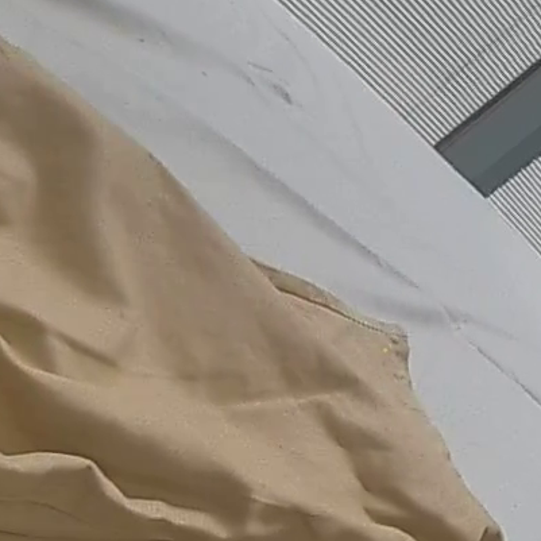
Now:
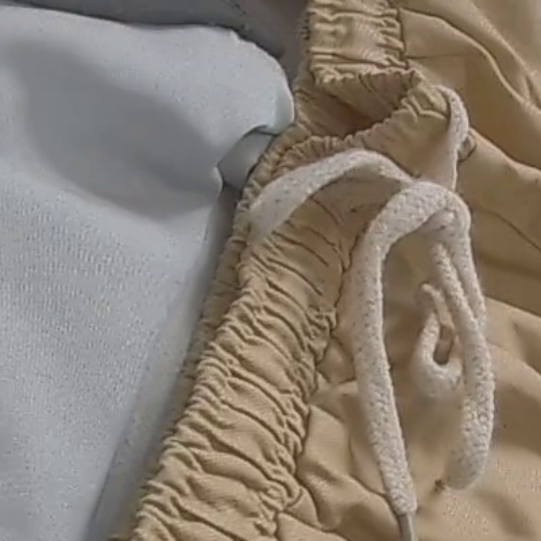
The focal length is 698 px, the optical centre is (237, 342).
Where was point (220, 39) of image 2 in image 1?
out of view
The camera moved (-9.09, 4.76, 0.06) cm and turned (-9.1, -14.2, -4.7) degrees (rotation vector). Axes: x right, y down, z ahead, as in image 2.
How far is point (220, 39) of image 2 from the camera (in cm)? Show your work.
Match in image 1: out of view, so can't triangulate
Estimated depth ≈ 15.1 cm
